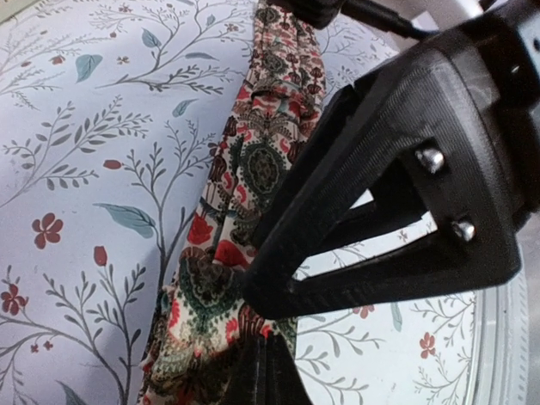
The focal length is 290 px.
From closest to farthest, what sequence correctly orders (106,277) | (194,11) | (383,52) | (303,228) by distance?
1. (303,228)
2. (106,277)
3. (194,11)
4. (383,52)

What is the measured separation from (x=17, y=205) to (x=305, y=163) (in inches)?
5.33

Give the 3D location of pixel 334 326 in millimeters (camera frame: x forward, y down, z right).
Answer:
(142, 65, 34)

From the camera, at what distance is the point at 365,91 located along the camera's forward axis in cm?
10.9

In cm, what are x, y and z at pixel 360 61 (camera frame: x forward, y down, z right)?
(33.5, -18.0, 11.7)

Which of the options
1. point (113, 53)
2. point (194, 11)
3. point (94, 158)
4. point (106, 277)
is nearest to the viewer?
point (106, 277)

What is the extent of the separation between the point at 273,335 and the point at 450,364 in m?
0.160

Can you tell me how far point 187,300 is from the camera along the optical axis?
0.086m

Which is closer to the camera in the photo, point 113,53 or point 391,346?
point 391,346

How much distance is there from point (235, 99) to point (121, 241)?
0.126 m

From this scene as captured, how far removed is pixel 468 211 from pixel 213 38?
244 millimetres

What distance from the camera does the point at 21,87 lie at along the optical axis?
13.0 cm

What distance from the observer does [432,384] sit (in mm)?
145

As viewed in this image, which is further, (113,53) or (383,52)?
(383,52)

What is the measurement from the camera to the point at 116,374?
0.092 m

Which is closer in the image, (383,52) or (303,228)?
(303,228)

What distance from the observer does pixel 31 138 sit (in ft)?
0.395

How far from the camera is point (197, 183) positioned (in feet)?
0.497

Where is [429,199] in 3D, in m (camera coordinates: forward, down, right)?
(0.069, -0.001, 0.042)

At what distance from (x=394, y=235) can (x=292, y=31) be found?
0.237 meters

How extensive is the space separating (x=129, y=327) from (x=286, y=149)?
13.0 cm

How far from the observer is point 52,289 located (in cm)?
9.6

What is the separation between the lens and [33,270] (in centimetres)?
9.5
